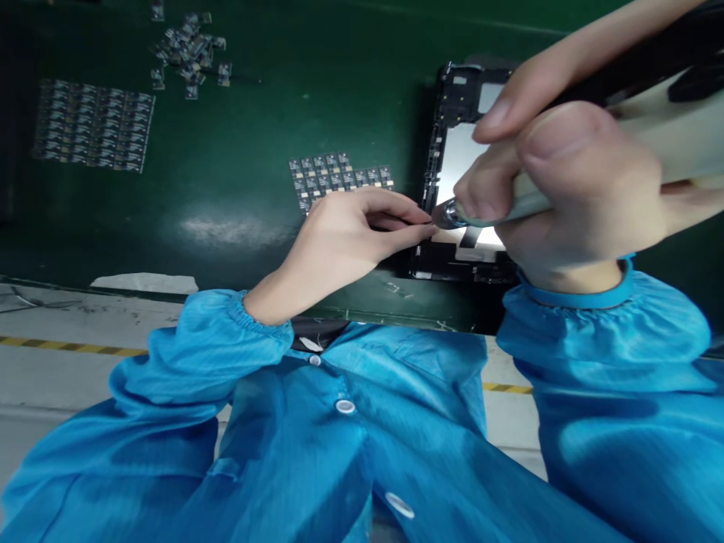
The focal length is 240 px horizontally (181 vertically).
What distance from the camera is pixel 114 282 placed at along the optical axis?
0.643 ft

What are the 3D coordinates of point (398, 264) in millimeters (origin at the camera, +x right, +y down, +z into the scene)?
(36, -10, 251)

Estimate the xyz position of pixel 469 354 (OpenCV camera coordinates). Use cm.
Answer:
(16.7, 17.4, 41.6)

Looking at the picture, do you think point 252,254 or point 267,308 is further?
point 252,254

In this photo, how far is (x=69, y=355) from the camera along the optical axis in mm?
882

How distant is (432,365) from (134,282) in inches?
16.27

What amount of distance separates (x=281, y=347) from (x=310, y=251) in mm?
113

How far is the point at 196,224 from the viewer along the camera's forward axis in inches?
8.17

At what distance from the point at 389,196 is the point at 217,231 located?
16.6cm

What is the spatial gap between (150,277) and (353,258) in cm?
21.0

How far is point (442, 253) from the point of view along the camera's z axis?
0.229 metres

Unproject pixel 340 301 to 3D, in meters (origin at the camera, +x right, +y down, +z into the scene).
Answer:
(-0.023, 0.040, 0.242)

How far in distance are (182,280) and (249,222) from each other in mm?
103

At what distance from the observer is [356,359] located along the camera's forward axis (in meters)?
0.358

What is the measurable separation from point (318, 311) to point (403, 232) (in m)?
0.132

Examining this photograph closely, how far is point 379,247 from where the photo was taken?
17.7cm

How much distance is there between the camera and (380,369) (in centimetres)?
35.6

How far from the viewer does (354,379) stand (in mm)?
319

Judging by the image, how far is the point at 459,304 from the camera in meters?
0.268
